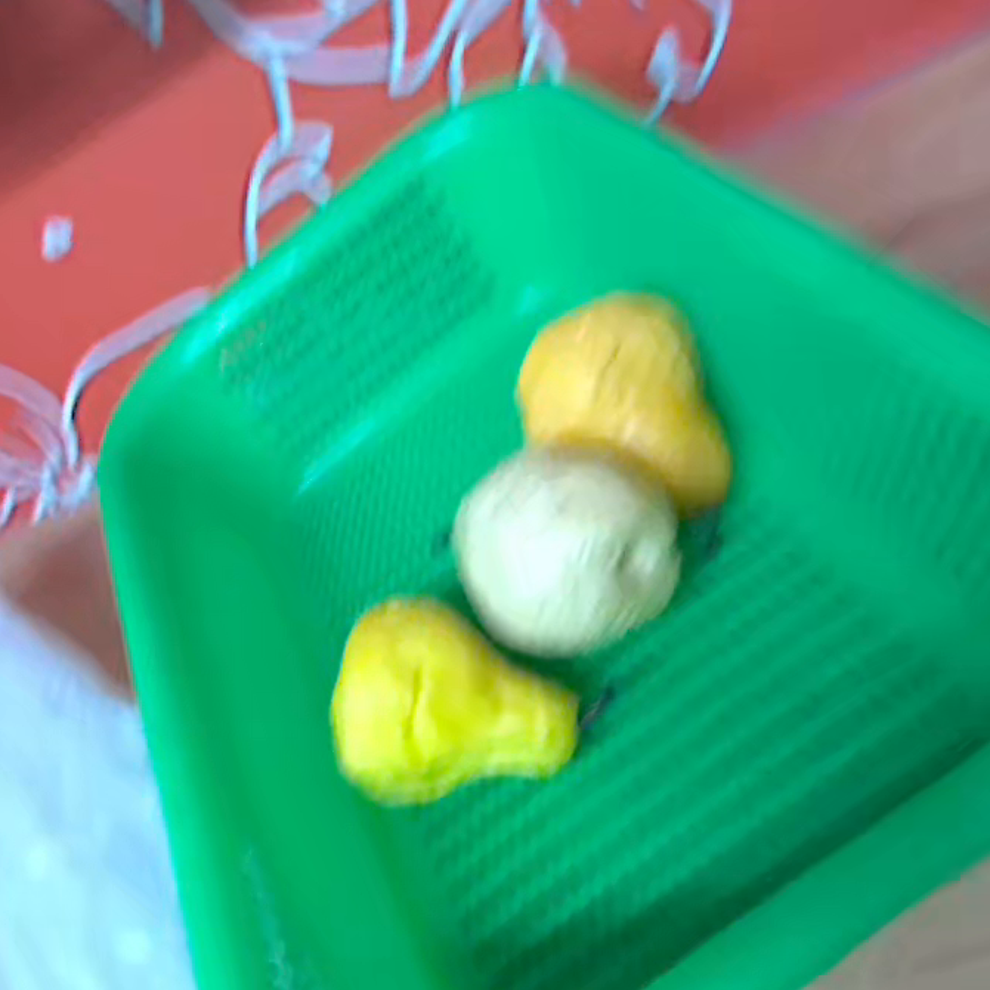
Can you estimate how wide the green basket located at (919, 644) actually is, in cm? Maybe 26.6 centimetres.
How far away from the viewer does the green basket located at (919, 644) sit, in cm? The green basket located at (919, 644) sits about 31.2 centimetres away.
